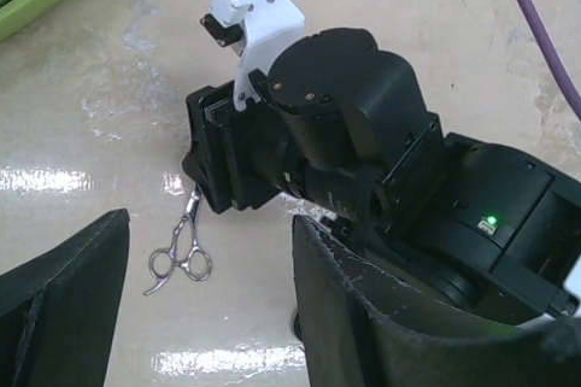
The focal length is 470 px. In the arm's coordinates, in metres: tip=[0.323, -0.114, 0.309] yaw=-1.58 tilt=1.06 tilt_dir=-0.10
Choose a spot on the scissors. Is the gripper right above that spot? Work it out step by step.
Scissors: pixel (188, 220)
Going straight down, the gripper lands at: (170, 238)
Gap right in the image: about 0.016 m
Gap up in the image: about 0.017 m
Image right, in the arm's axes = (cos(yaw), sin(yaw)) = (cos(-1.58), sin(-1.58)) = (-0.009, -1.000)
Image up, in the arm's axes = (-sin(yaw), cos(yaw)) = (1.000, -0.009)
Move = gap right * image right + gap up * image up = 0.016 * (-0.009, -1.000) + 0.017 * (1.000, -0.009) = (0.017, -0.016) m
Target = tip + move = (0.323, -0.114) + (0.017, -0.016) = (0.340, -0.130) m
Distance to move = sqrt(0.017^2 + (-0.016)^2) = 0.023 m
Lined up (within 0.02 m)? 0.023 >= 0.02, so no
